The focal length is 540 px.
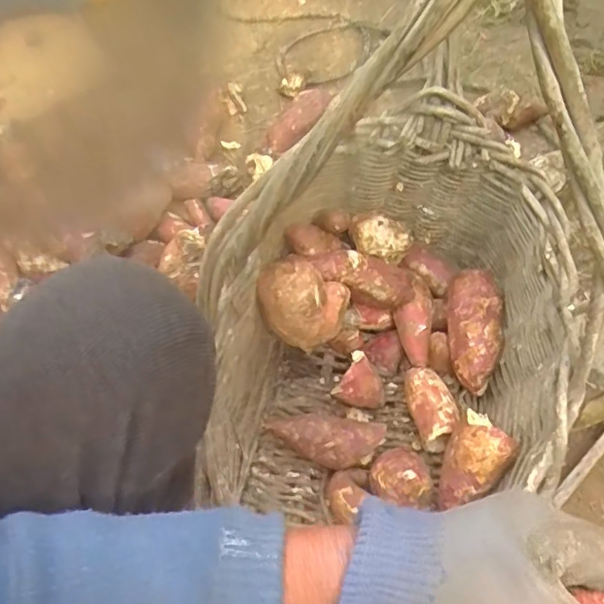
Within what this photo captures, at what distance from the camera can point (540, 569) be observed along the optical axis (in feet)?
0.728

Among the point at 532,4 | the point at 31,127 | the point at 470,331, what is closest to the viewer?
the point at 532,4

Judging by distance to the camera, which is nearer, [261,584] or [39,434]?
[261,584]

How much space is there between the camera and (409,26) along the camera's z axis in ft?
0.944

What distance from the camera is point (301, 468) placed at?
24.61 inches

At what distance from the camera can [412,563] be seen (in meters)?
0.232

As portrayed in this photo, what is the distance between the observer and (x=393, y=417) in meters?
0.682

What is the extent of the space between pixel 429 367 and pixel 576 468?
206 mm

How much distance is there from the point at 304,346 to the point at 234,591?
0.435 meters

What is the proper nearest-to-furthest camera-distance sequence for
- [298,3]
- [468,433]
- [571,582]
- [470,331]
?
[571,582]
[468,433]
[470,331]
[298,3]

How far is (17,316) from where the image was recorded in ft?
0.945

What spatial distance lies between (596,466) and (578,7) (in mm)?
974

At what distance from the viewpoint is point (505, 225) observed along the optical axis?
0.622m

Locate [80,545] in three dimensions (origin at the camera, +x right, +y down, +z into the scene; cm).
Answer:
(-10.4, 11.5, 25.2)

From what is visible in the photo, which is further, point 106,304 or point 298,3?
point 298,3

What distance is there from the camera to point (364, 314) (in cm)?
71.9

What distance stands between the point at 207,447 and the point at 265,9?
1060mm

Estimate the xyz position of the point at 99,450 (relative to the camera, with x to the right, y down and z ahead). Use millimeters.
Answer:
(-106, 78, 280)

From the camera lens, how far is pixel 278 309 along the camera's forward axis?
0.625m

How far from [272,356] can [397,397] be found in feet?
0.579

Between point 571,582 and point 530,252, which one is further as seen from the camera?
point 530,252

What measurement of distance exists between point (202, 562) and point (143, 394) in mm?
88

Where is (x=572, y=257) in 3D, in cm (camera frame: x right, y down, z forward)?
(26.1, -4.3, 51.6)
